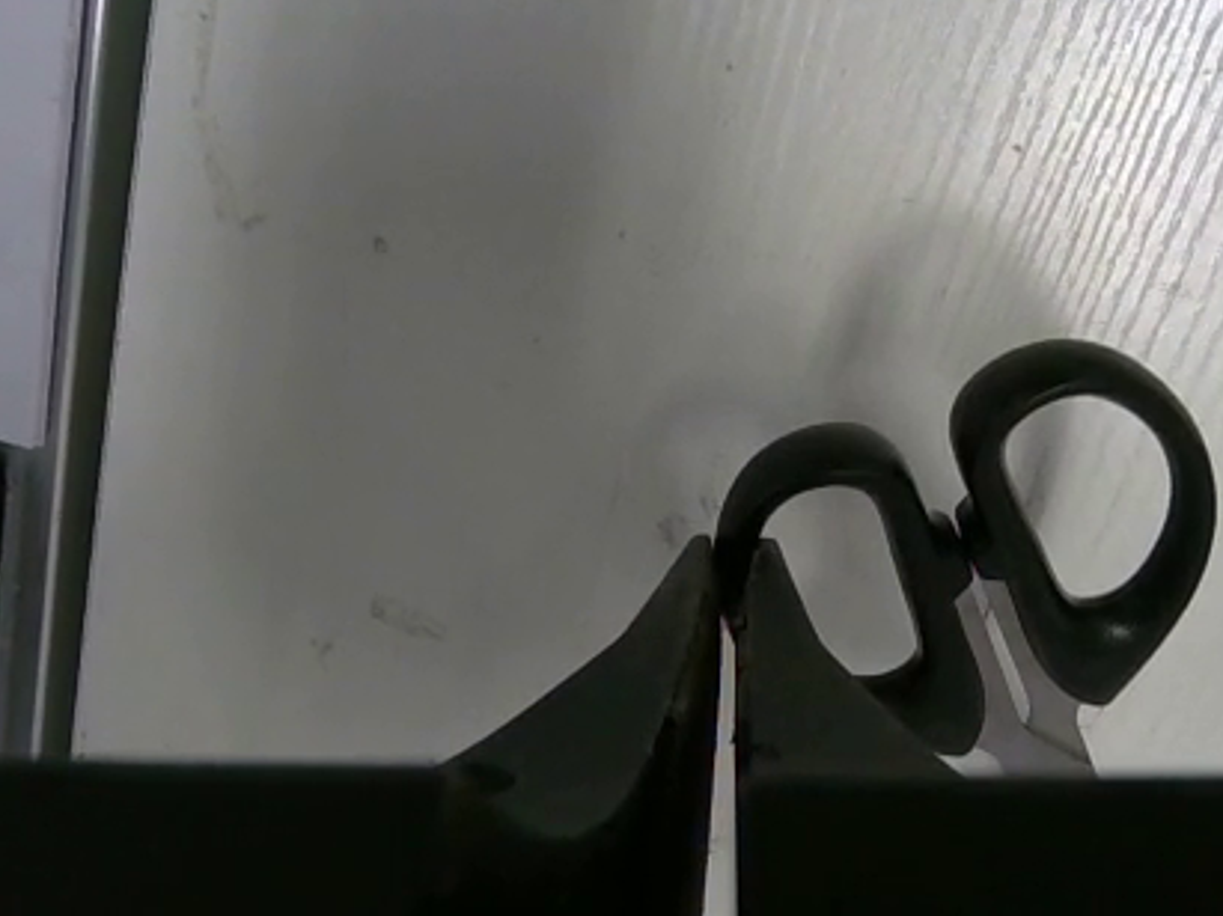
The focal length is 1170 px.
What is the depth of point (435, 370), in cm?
19.3
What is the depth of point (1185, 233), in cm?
18.1
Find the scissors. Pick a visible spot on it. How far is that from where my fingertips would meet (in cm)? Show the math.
Where the fingertips would meet: pixel (734, 567), depth ≈ 14.9 cm
Scissors: pixel (998, 679), depth ≈ 16.0 cm
Ahead = object depth - fingertip depth = 16.0 - 14.9 = 1.1 cm
Right of the fingertips ≈ 3.6 cm
Down from the fingertips ≈ 1.7 cm
Straight-line distance = √(ahead² + right² + down²) = √(1.1² + 3.6² + 1.7²) = 4.1 cm
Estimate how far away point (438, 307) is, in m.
0.19
